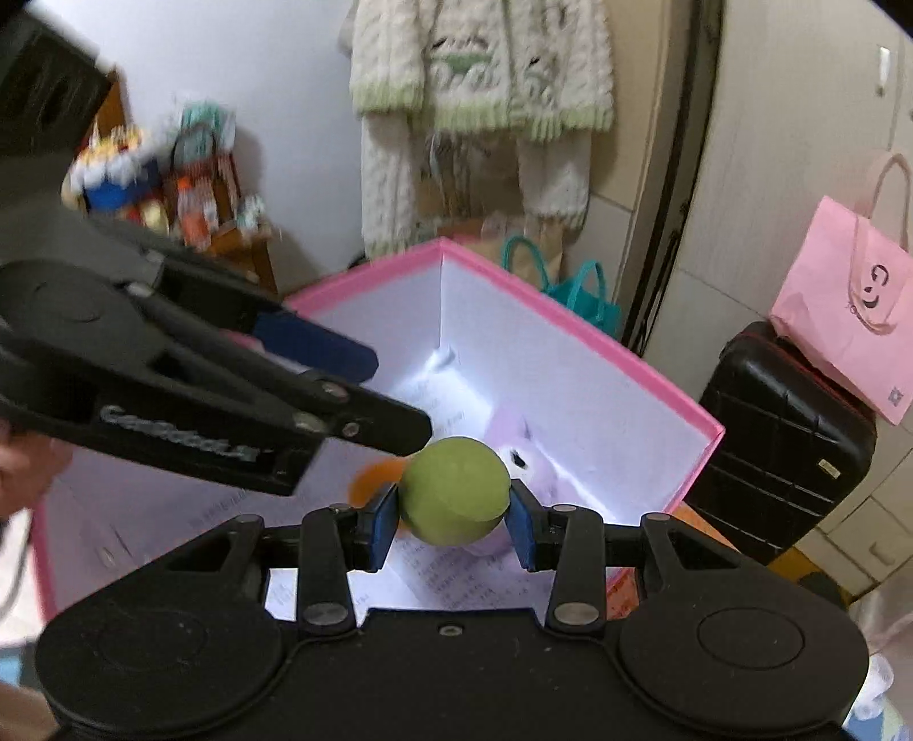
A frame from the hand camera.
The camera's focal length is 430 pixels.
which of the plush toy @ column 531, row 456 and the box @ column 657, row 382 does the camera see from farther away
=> I'd go with the plush toy.
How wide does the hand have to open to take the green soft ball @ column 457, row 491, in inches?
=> Somewhere near 1.4 in.
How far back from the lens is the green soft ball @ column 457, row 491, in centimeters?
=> Depth: 12.8 cm.
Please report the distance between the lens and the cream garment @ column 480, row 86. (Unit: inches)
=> The camera is 24.5 in from the cream garment @ column 480, row 86.
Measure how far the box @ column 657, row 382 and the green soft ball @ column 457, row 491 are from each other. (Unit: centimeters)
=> It's about 11.3 cm.
